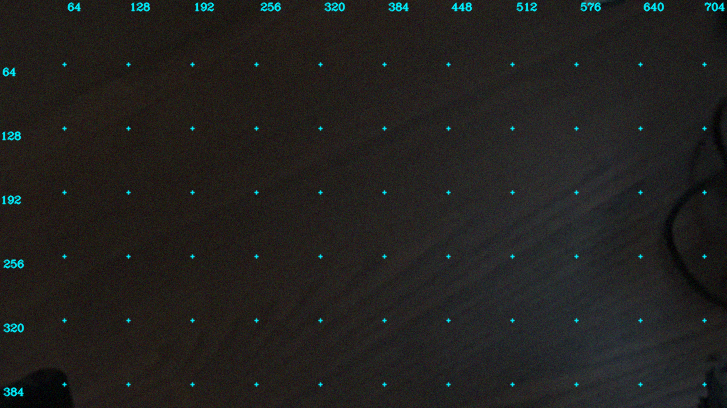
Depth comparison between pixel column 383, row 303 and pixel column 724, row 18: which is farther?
pixel column 383, row 303
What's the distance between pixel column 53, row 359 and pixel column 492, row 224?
37.0 cm
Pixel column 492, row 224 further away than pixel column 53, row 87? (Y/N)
N
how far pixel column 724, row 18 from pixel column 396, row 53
32.3 cm
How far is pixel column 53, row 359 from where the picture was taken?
53.1 cm
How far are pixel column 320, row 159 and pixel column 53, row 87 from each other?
26.5 cm
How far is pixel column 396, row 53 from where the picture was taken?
52.0 cm
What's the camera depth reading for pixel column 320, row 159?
51.3 cm
